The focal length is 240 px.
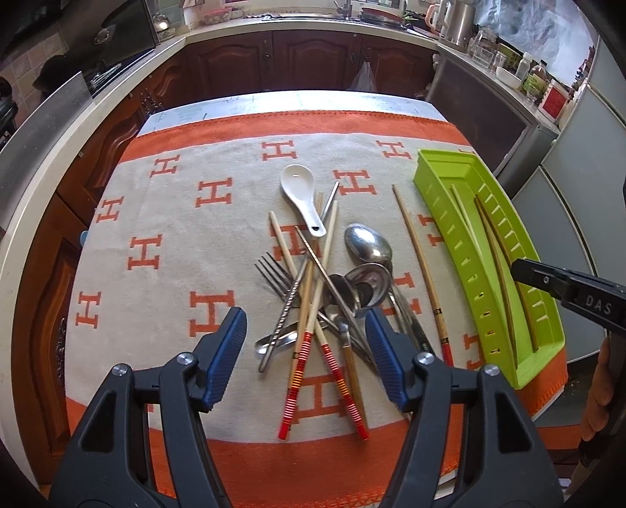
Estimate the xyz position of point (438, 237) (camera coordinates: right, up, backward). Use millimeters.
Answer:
(156, 10, -256)

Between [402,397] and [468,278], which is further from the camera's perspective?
[468,278]

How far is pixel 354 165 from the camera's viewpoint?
30.8cm

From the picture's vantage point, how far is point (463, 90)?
0.646 metres

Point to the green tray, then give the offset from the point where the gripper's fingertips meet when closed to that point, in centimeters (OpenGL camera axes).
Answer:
[462,250], offset (16.7, 3.0, -8.8)

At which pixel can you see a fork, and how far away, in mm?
(273, 273), 227 mm

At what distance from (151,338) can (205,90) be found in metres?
1.035

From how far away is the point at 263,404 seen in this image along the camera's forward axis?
166 mm

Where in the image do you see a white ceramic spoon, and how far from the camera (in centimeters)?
(301, 195), 27.3 centimeters

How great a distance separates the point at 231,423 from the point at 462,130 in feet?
3.509

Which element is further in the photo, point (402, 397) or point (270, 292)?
point (270, 292)

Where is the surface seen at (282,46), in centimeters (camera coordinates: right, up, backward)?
(-9.5, 79.3, -70.9)

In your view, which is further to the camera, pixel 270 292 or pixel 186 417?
pixel 270 292

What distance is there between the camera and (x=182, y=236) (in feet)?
0.798

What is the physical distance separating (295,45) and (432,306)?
1009 millimetres

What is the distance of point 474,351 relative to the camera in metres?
0.187

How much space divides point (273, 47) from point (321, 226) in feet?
3.018

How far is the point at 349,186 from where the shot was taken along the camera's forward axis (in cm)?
28.7

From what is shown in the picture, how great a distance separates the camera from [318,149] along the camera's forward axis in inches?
12.62

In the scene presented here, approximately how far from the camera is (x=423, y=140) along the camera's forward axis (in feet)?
1.169
